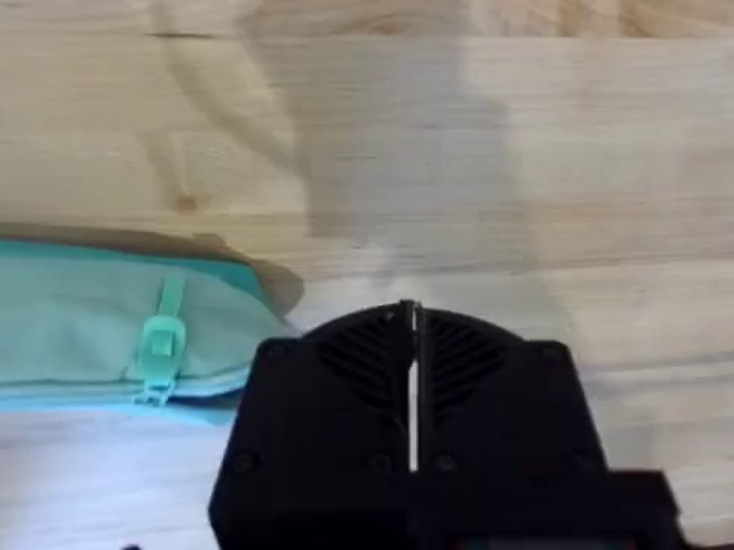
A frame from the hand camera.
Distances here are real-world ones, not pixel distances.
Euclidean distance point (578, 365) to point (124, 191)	0.31 m
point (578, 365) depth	0.39 m
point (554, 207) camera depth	0.33 m
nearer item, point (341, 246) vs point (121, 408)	Point (121, 408)
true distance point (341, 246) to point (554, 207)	0.13 m
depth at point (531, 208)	0.32 m
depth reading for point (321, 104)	0.28 m
